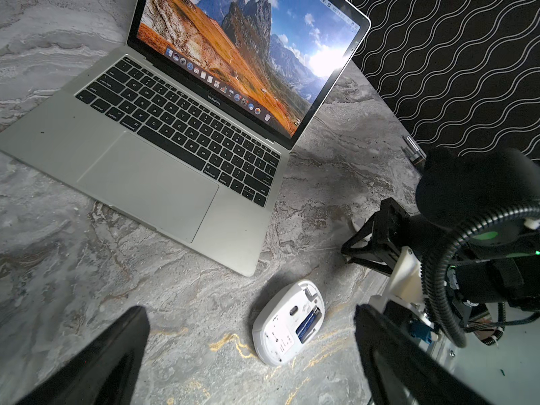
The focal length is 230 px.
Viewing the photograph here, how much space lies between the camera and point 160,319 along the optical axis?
0.747 ft

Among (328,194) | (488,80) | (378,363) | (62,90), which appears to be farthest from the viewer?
(488,80)

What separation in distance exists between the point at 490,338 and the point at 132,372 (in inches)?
24.11

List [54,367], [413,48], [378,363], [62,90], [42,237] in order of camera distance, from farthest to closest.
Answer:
[413,48] > [62,90] > [42,237] > [54,367] > [378,363]

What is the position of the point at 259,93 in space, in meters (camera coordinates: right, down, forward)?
(-0.019, -0.163, 0.354)

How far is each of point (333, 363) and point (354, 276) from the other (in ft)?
0.386

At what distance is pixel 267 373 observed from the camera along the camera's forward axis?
259 mm

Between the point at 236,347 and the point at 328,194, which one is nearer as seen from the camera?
the point at 236,347

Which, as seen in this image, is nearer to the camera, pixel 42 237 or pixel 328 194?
pixel 42 237

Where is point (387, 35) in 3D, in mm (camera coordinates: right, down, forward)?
(334, -450, 655)

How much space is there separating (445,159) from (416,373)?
0.192 metres

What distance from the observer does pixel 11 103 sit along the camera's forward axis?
9.00 inches

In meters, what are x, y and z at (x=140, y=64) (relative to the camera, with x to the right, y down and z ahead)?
(-0.196, -0.194, 0.317)

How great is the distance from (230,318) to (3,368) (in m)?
0.187

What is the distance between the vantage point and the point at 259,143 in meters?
0.370

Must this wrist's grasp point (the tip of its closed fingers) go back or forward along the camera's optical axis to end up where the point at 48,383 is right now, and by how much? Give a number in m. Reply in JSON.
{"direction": "back", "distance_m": 0.043}

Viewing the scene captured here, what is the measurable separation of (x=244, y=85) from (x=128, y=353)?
34.9 centimetres

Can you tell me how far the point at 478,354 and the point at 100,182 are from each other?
64.2cm

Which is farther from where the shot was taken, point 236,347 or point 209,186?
point 209,186

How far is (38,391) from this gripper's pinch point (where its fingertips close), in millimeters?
66

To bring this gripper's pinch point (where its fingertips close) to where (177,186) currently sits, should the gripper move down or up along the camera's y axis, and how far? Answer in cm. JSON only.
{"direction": "up", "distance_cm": 6.5}

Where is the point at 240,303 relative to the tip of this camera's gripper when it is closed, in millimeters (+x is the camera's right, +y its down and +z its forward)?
(-30, 65, 174)

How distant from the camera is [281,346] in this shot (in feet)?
0.834

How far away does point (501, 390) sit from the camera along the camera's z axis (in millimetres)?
428

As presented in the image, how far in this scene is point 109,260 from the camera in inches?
8.82

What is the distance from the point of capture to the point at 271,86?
1.147ft

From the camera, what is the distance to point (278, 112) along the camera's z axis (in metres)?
0.366
